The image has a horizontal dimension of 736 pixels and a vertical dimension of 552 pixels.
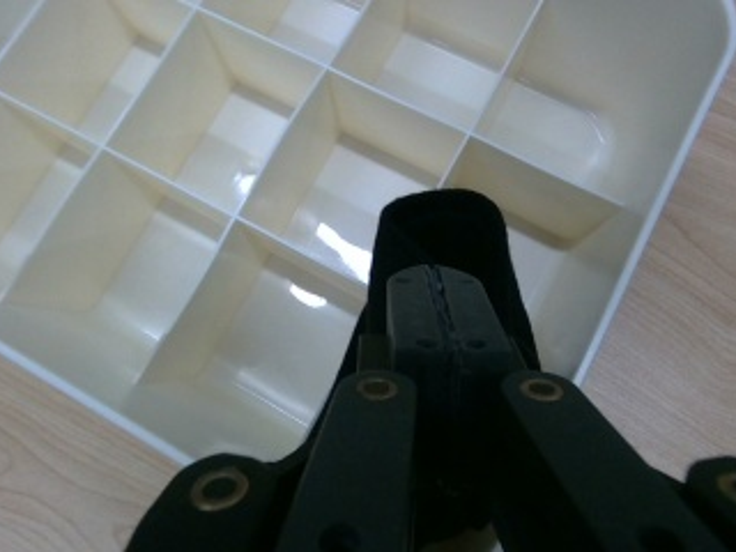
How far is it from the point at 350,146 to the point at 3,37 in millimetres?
176

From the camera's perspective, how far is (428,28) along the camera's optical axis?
0.23 metres

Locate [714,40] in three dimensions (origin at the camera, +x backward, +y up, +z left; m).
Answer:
(-0.145, 0.071, -0.104)

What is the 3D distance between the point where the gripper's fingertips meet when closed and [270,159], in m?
0.09

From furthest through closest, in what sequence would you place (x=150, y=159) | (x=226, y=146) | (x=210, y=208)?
(x=226, y=146) > (x=150, y=159) > (x=210, y=208)

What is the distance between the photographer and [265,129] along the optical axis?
0.23 meters

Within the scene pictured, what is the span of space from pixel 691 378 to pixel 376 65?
186 mm

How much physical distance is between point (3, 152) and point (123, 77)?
6.3 centimetres

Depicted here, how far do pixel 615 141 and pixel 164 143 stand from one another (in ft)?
0.62

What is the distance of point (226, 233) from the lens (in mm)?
169

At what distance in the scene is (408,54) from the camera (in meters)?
0.23

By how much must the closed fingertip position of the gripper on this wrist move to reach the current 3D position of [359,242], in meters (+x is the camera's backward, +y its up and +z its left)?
(-0.104, 0.021, 0.017)

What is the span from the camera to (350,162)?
0.22 m

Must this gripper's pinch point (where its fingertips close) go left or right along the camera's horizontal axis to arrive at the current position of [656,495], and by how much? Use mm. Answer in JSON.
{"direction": "right", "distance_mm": 17}

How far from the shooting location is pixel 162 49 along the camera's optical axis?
0.784 ft

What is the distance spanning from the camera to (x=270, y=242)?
0.19 metres

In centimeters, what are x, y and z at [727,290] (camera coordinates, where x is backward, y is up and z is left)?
(-19.9, -0.6, -14.8)

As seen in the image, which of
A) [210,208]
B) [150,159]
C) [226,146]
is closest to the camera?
[210,208]

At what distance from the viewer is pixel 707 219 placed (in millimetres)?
205

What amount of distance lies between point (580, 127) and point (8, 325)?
0.747ft

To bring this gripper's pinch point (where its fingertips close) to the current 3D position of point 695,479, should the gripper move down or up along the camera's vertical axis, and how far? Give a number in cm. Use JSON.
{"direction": "down", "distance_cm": 1.7}

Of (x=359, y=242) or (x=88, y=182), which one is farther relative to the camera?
(x=359, y=242)

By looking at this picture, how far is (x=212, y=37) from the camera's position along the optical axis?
201mm

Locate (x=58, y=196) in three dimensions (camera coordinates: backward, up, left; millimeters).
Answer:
(-231, 36, 140)

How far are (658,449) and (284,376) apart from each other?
0.497 ft
